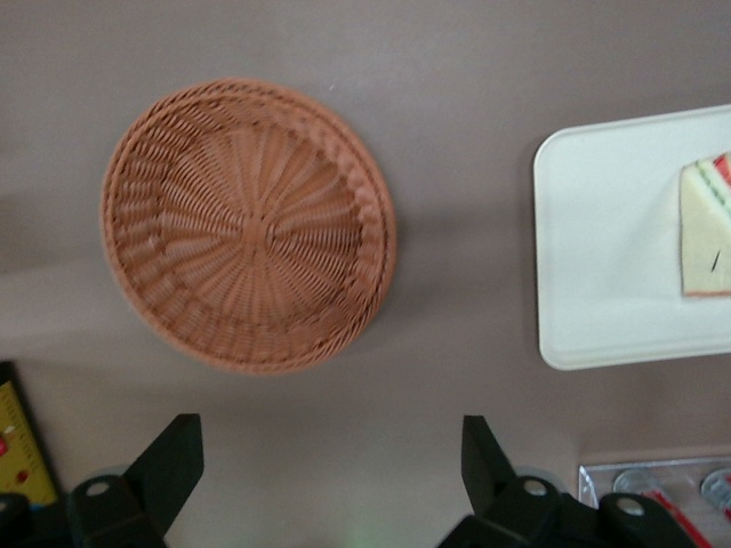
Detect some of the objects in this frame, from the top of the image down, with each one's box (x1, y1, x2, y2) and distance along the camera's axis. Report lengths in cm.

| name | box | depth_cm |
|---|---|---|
| brown wicker basket | [102, 79, 396, 374] | 47.4 |
| white rectangular tray | [533, 105, 731, 370] | 45.6 |
| clear plastic container | [578, 457, 731, 548] | 54.8 |

